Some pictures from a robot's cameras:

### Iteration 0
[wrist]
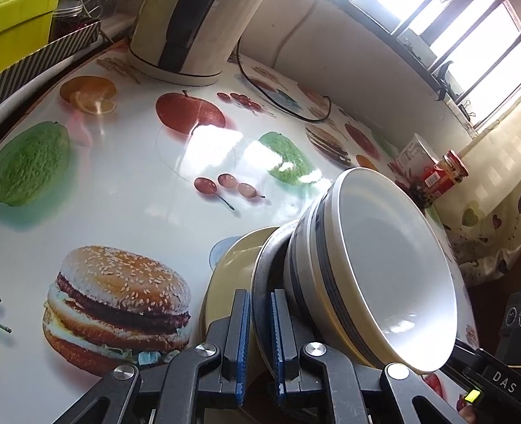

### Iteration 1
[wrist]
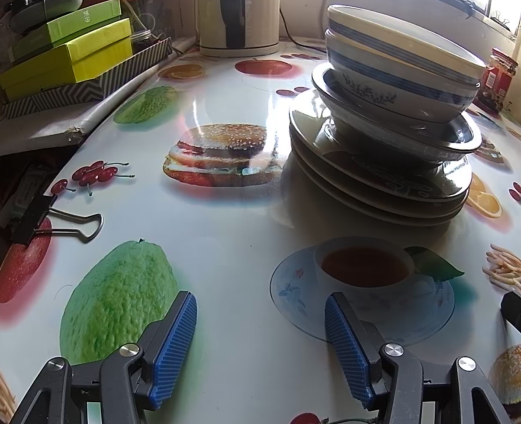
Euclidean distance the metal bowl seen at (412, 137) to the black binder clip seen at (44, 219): 25.4 cm
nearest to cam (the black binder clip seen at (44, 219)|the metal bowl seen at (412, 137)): the metal bowl
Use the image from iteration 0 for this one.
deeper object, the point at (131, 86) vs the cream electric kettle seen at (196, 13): the point at (131, 86)
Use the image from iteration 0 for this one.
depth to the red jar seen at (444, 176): 43.6 cm
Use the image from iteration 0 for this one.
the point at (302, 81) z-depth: 54.9 cm
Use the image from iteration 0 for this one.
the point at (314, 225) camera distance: 10.8 cm
